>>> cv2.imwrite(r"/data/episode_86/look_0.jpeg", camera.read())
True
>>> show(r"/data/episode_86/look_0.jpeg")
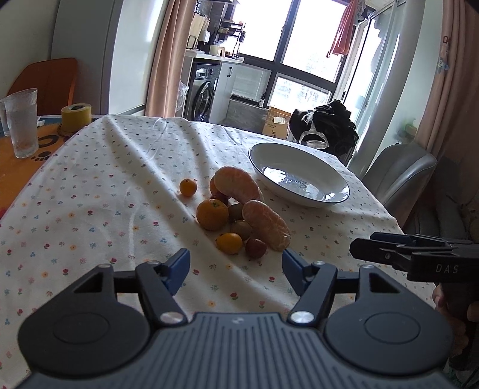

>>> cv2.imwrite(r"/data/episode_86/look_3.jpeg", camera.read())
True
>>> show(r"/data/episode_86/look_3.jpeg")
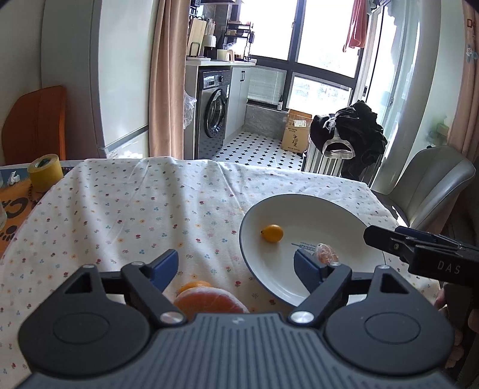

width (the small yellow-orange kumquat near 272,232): 27 mm
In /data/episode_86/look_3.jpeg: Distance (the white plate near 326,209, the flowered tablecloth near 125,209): 318 mm
